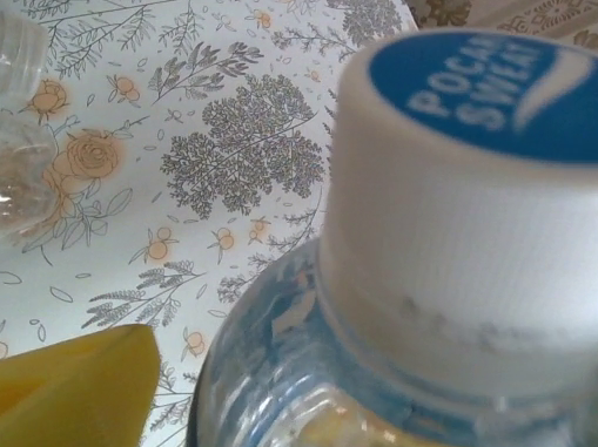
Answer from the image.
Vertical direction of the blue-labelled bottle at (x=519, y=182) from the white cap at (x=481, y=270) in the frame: up
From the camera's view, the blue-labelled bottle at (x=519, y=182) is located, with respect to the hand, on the right.
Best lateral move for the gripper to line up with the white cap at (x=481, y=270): right.
